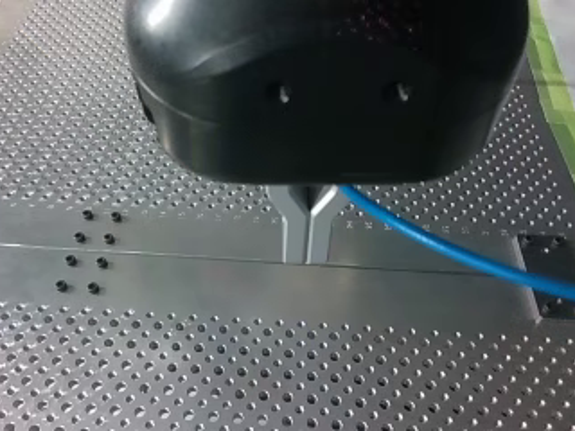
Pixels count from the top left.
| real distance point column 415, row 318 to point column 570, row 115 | 15.3 in. |
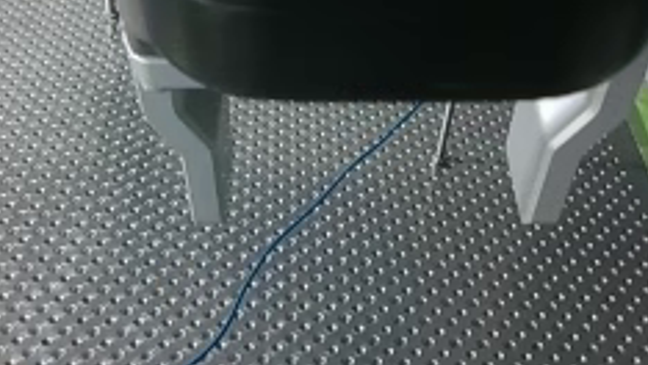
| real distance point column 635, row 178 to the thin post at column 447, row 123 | 7.4 in. |
